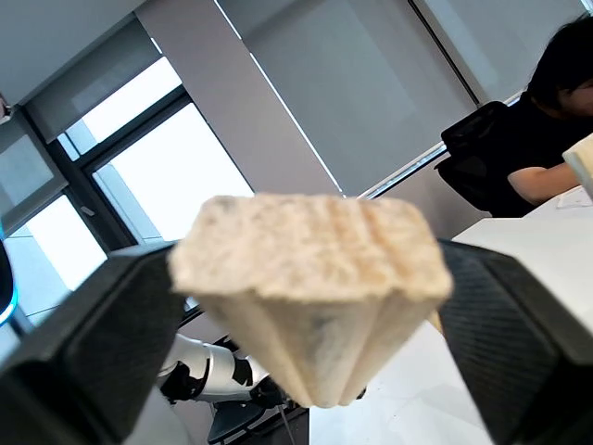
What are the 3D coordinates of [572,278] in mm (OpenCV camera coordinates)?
(428, 67, 438)

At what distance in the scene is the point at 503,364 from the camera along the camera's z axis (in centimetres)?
5.6

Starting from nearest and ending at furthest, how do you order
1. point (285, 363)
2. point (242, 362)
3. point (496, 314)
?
1. point (496, 314)
2. point (285, 363)
3. point (242, 362)

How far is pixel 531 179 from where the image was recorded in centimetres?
80.4

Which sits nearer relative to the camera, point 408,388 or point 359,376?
point 359,376

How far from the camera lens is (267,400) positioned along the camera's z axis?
1.286 ft

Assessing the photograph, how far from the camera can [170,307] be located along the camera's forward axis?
72mm

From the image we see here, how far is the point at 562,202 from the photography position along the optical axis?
69.5cm

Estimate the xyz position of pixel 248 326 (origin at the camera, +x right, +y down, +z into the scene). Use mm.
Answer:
(-12, 21, 64)

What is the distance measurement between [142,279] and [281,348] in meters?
0.037

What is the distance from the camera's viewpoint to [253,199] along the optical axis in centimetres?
6.9

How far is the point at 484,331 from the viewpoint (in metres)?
0.062

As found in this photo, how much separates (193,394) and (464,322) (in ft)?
1.242

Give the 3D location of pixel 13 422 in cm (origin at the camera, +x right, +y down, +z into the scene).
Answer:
(-4.6, 3.0, 4.3)

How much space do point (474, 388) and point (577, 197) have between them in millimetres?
882

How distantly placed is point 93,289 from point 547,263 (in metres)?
0.670

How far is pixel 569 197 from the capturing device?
2.282 feet

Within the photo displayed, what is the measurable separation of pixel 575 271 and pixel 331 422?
0.466 m

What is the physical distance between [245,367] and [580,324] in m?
0.405

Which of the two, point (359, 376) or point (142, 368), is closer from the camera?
point (142, 368)

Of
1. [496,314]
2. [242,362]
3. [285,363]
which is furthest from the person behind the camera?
[242,362]

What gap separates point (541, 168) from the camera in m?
0.802

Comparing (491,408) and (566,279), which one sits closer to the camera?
(491,408)
